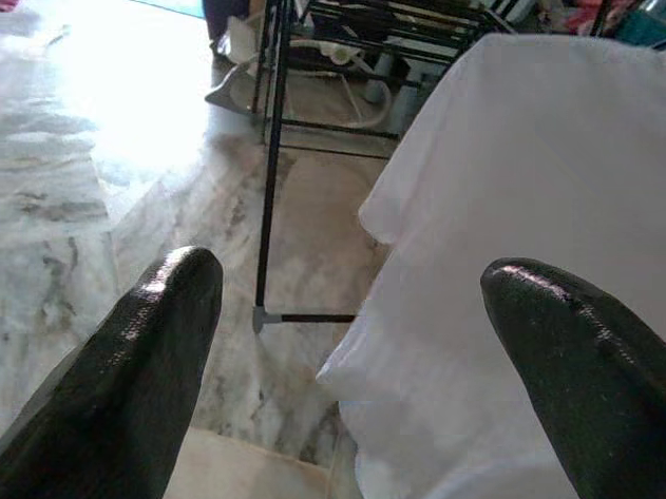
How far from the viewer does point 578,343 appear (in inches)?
2.76

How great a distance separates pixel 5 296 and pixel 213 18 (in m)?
1.09

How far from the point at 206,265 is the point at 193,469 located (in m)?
0.71

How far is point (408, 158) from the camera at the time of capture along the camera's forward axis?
1.392 feet

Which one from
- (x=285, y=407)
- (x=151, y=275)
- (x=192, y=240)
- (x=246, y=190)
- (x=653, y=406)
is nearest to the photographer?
(x=653, y=406)

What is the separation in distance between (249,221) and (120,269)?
0.33 metres

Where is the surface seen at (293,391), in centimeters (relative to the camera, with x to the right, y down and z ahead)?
(-7.3, 26.9, 81.1)

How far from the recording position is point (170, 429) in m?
0.07

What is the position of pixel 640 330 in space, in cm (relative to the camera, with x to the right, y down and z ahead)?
(4.8, 1.3, 6.6)

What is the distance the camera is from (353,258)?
1.07 m

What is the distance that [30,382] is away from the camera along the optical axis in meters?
0.70

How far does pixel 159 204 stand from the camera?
1.06 meters

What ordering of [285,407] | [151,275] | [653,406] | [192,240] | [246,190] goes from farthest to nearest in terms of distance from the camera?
[246,190], [192,240], [285,407], [151,275], [653,406]

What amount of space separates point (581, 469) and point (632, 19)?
4.594 ft

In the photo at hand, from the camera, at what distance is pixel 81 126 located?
1188mm

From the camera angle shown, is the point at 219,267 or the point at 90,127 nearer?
the point at 219,267

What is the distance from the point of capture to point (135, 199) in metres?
1.05

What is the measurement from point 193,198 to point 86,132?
37.9cm

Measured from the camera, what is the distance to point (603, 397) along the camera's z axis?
0.215 ft

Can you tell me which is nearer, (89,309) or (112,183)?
(89,309)

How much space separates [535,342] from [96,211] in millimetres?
1082

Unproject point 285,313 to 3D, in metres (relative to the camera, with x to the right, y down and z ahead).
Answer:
(-0.093, 0.128, 0.859)

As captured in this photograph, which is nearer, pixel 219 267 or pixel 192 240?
pixel 219 267
